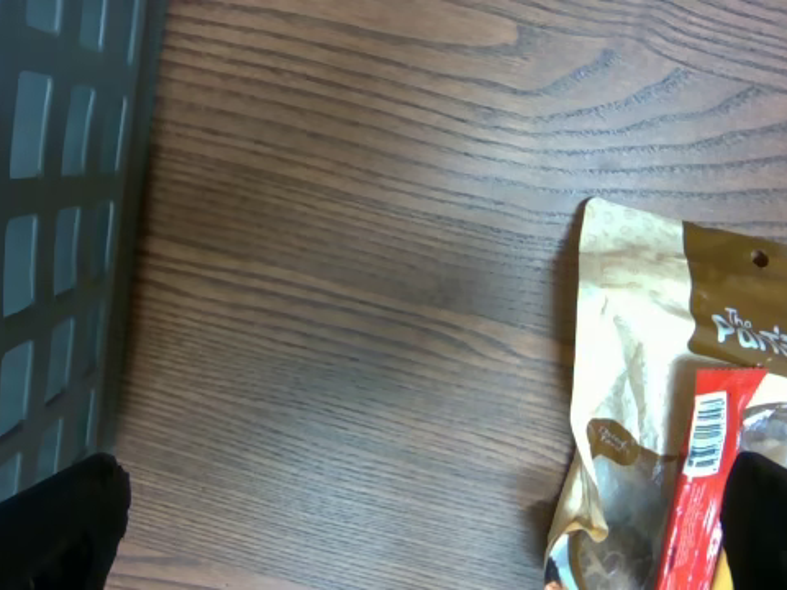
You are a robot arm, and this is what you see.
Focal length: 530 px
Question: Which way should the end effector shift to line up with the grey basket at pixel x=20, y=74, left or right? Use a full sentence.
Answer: The side of the gripper that the grey basket at pixel x=20, y=74 is on is the left.

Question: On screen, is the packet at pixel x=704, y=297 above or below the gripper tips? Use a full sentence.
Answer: In the frame, the packet at pixel x=704, y=297 is above the gripper tips.

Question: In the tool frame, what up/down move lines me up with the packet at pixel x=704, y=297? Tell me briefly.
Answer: Shift 21 mm down.

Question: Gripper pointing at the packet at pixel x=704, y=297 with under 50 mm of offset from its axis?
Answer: No

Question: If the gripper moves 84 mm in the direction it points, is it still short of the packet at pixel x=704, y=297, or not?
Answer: Yes

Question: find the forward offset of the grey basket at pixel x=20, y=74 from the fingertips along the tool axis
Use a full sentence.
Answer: The along-axis distance from the fingertips to the grey basket at pixel x=20, y=74 works out to 81 mm.

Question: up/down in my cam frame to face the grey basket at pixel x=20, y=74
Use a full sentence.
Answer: Pointing the TCP at the grey basket at pixel x=20, y=74 means moving it in the image up.

